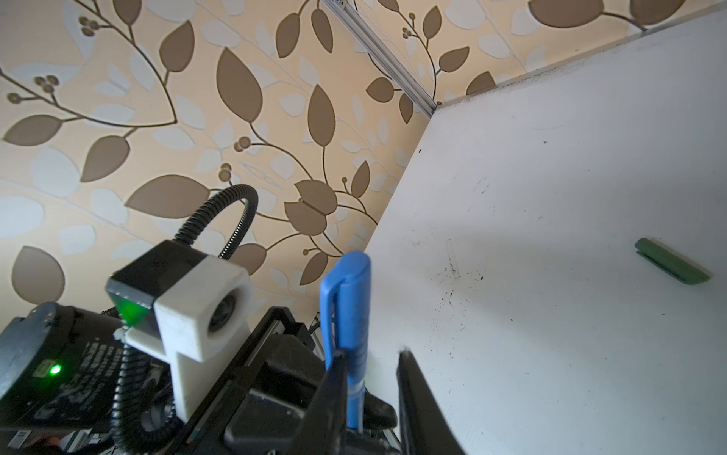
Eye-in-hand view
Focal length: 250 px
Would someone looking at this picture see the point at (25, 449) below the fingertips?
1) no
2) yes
2
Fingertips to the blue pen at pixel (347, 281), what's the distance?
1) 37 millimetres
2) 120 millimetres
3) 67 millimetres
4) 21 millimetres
1
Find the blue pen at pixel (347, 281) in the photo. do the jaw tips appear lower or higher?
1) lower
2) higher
1
